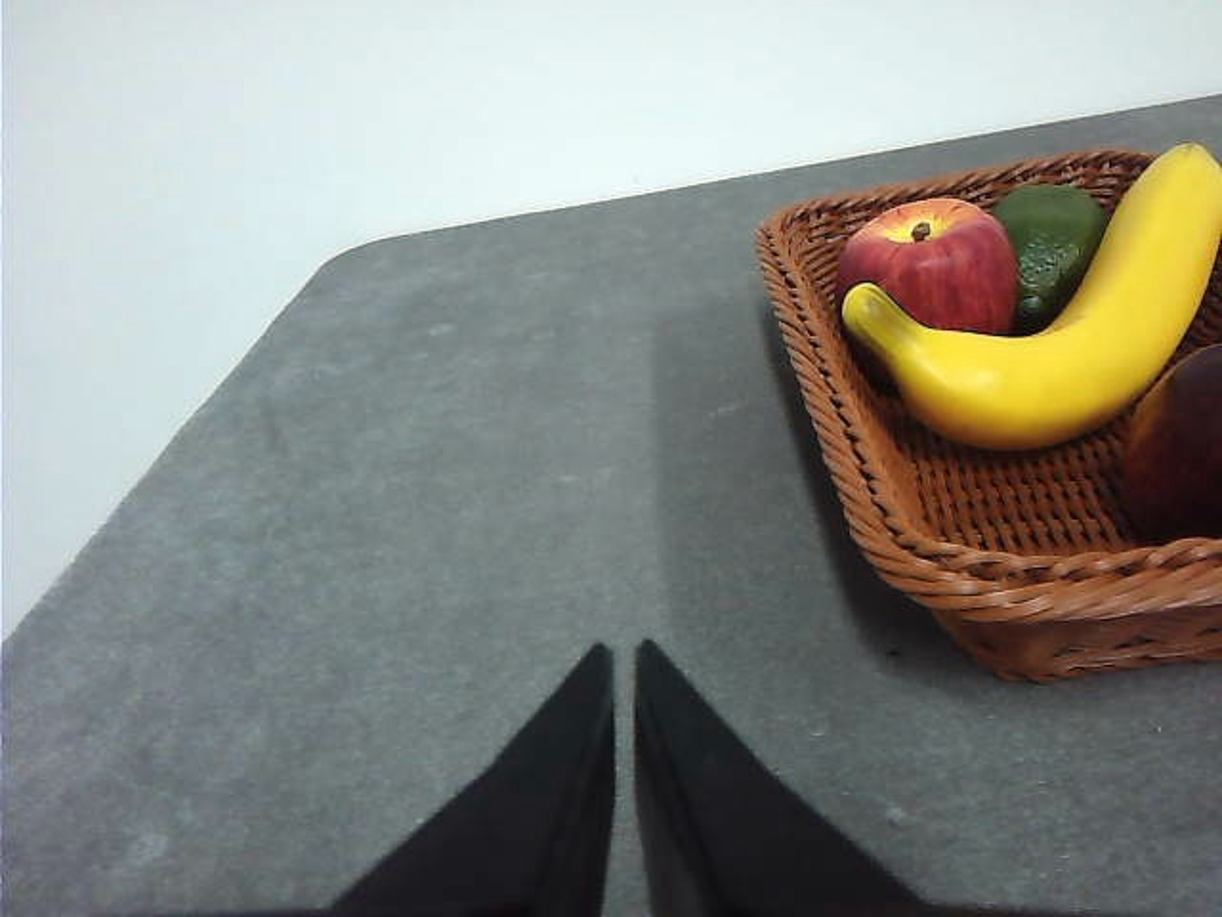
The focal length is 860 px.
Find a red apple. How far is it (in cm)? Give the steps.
Position in the image: (940, 253)
Edge pixels: (845, 249), (1015, 273)
Apparent size = sqrt((1015 - 845)^2 + (273 - 249)^2) = 172 px
Actual size ≈ 6.4 cm
Distance from the camera = focal length * actual size / apparent size = 860 * 6.4 / 172 = 32.0 cm
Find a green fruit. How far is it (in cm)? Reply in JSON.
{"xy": [1054, 224], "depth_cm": 35.9}
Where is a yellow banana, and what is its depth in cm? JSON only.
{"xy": [1037, 390], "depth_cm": 28.9}
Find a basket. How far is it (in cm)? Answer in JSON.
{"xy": [936, 505], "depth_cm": 30.7}
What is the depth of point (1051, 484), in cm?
30.4
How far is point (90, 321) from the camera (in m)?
0.762
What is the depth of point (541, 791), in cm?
8.3
